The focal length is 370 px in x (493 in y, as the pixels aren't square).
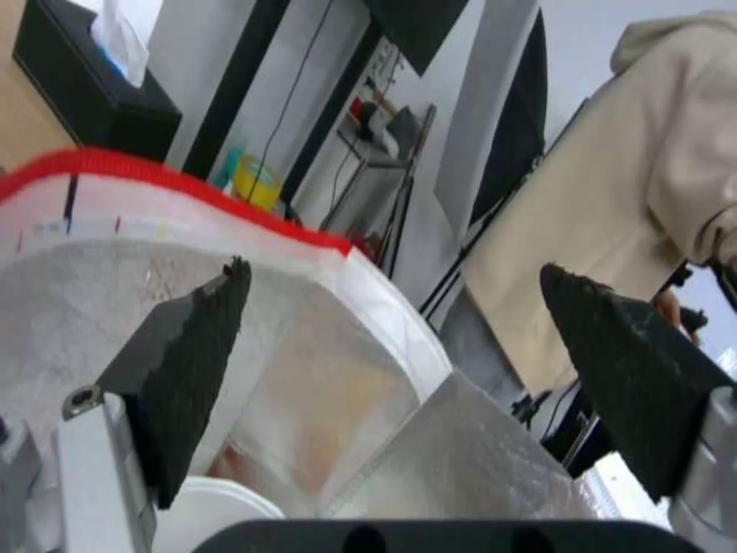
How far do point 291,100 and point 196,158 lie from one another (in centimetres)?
35.8

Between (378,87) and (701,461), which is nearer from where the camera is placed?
(701,461)

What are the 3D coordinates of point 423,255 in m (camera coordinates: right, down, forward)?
(0.388, -0.098, 2.645)

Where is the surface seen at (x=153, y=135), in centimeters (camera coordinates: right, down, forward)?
(-35.6, -17.1, 61.3)

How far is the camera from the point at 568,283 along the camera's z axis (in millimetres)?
116

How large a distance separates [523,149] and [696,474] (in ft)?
4.978

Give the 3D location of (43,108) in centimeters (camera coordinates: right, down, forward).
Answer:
(-44.6, -16.9, 50.8)

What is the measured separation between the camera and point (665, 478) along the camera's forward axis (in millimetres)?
82

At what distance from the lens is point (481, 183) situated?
139.4 centimetres

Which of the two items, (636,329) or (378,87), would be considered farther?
(378,87)

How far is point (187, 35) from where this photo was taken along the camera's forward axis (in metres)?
0.741

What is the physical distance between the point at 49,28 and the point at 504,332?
0.854 m

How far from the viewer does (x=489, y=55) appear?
1.371 m

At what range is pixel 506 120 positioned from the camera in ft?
4.231

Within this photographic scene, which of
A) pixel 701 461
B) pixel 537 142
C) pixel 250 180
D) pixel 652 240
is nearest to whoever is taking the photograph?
pixel 701 461

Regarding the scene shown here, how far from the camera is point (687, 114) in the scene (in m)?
0.664

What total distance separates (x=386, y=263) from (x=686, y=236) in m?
1.856

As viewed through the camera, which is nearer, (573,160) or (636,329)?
(636,329)

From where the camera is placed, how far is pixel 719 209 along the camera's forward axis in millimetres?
611

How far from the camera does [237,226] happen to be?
0.195 metres

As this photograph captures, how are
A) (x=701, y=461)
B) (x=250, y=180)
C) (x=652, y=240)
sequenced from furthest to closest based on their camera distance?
(x=250, y=180)
(x=652, y=240)
(x=701, y=461)

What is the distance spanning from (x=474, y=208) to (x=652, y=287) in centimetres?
71.8

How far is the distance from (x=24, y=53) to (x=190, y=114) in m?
0.351
